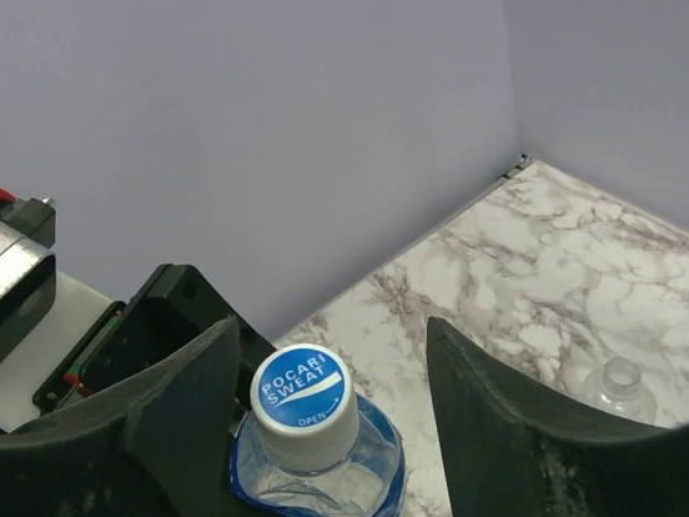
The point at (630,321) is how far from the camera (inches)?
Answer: About 24.3 in.
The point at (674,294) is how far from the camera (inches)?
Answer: About 24.4 in.
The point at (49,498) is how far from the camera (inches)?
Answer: About 2.2 in.
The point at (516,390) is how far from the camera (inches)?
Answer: About 3.4 in.
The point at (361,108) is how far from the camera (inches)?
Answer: About 27.0 in.
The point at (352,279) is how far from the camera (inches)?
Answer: About 33.7 in.
